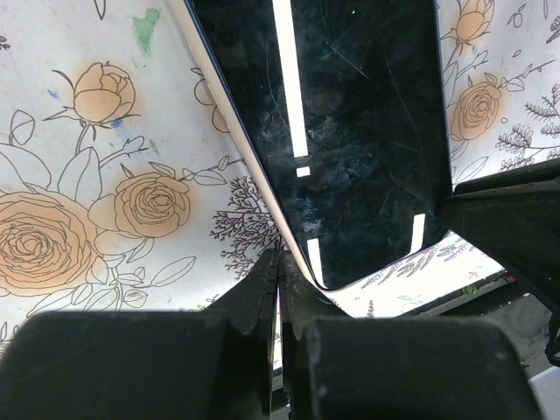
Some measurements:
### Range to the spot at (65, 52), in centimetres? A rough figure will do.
Its depth is about 10 centimetres.

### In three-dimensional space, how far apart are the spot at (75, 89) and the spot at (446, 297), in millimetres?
Straight line: 221 millimetres.

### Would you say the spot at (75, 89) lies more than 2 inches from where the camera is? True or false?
true

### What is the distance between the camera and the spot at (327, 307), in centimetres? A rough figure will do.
About 9 centimetres from the camera.

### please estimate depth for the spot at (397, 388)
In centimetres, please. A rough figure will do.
3 centimetres or so.

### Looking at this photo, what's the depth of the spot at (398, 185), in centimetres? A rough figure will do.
Depth: 14 centimetres.

